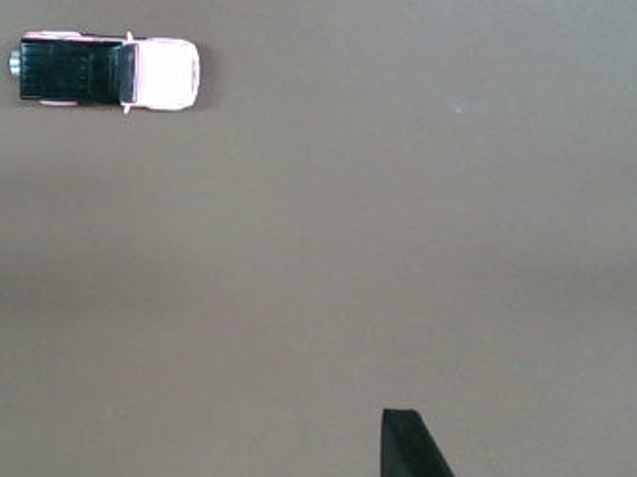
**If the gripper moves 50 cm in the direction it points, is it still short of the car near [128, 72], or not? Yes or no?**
no

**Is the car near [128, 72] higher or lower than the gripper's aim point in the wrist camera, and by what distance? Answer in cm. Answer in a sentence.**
In the gripper frame, the car near [128, 72]'s up/down displacement from the approach line is 8.7 cm up.

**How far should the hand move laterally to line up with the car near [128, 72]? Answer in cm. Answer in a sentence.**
To be in line with the car near [128, 72], the fingertips should slide 5.2 cm to the left.

